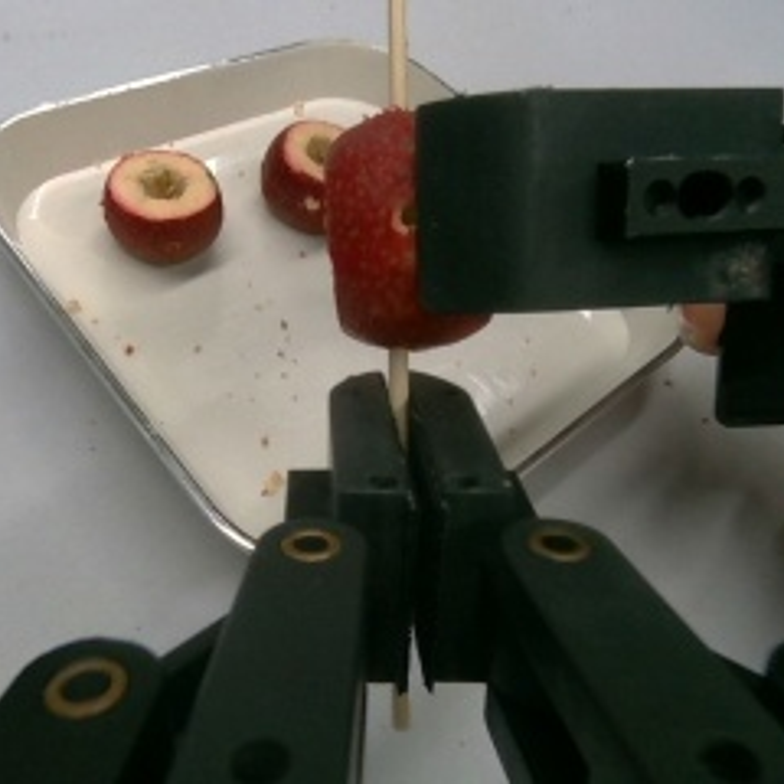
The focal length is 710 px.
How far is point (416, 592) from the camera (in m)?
0.082
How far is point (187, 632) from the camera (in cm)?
13.3
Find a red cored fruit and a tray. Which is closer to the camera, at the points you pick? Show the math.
Red cored fruit: at (370, 168), depth ≈ 8.0 cm
Tray: at (210, 341), depth ≈ 17.1 cm
Comparison: 8.0 < 17.1
Closer: red cored fruit
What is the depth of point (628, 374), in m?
0.187
